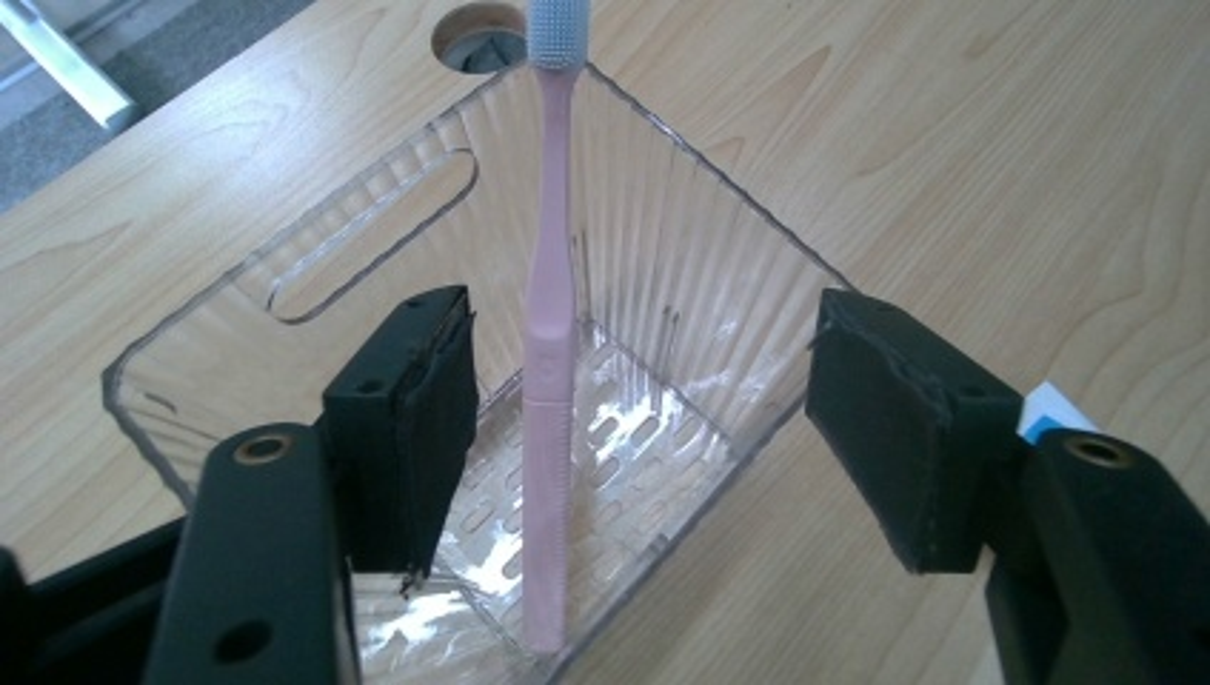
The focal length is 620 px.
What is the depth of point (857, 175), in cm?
25.8
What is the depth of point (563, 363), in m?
0.147
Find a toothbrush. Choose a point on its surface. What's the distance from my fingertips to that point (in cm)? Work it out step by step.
Where the fingertips would meet: pixel (660, 353), depth ≈ 11.2 cm
Toothbrush: pixel (557, 32), depth ≈ 12.1 cm
Forward = object depth - fingertip depth = 12.1 - 11.2 = 0.9 cm
Right of the fingertips ≈ -1.9 cm
Down from the fingertips ≈ -6.3 cm
Straight-line distance = √(forward² + right² + down²) = √(0.9² + (-1.9)² + (-6.3)²) = 6.6 cm
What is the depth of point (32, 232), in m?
0.256
